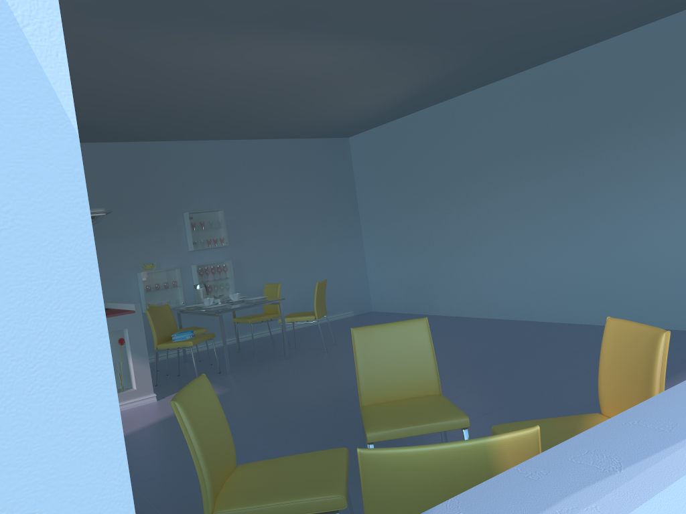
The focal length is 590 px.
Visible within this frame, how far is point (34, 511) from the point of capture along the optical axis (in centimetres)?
37

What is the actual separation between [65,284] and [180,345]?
508cm

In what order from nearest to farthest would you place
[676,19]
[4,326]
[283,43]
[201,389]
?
[4,326] → [201,389] → [283,43] → [676,19]

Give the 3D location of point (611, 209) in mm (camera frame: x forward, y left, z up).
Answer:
(5135, -2325, 408)

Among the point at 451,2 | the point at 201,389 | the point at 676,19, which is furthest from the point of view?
the point at 676,19

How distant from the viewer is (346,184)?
8.37 meters

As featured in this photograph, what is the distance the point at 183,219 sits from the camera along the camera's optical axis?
701cm

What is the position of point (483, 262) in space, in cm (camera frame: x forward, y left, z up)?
(651, -154, -6)

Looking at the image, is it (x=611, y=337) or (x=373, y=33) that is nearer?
(x=611, y=337)

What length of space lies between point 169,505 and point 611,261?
4.15 meters

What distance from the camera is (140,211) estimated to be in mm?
6734

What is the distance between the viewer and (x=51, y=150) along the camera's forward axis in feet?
1.26

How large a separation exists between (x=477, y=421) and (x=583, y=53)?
3742 mm

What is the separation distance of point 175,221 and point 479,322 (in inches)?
144

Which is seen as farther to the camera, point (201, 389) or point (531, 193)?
point (531, 193)

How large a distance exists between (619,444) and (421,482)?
359mm

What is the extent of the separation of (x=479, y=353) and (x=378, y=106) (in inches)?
123

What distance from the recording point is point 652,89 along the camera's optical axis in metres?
4.85

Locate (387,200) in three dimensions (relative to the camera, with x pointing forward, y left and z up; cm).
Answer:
(785, -59, 75)

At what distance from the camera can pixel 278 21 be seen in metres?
3.74

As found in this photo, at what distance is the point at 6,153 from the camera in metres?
0.37

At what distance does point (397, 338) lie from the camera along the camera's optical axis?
8.54 feet
